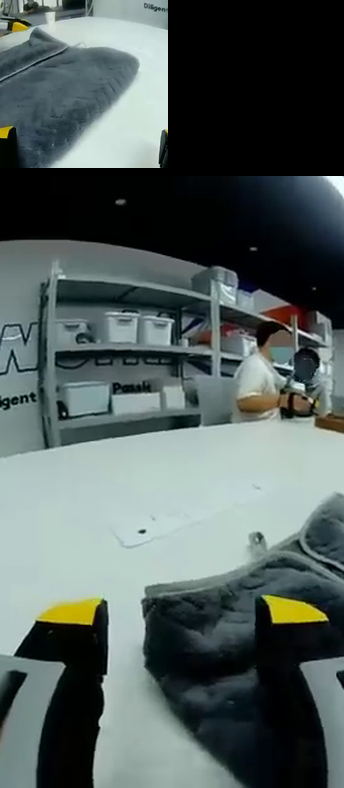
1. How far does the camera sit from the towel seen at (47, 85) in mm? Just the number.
211
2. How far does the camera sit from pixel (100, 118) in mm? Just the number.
158
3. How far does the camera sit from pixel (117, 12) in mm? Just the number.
2278
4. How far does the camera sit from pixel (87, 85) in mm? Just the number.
209
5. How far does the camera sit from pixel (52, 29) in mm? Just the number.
619
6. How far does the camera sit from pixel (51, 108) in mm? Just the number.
170
